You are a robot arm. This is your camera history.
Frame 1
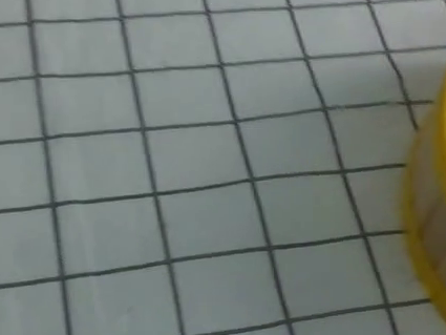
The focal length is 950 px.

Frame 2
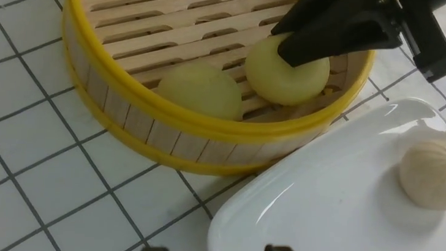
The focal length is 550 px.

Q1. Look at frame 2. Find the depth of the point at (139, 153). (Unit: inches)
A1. The point at (139, 153) sits about 14.7 inches away.

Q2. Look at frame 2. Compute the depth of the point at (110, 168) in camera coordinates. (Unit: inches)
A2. It's 14.3 inches away.

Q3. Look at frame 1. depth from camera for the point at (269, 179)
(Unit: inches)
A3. Somewhere near 18.6 inches.

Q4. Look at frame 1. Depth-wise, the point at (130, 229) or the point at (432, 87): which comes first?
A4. Pretty sure it's the point at (130, 229).

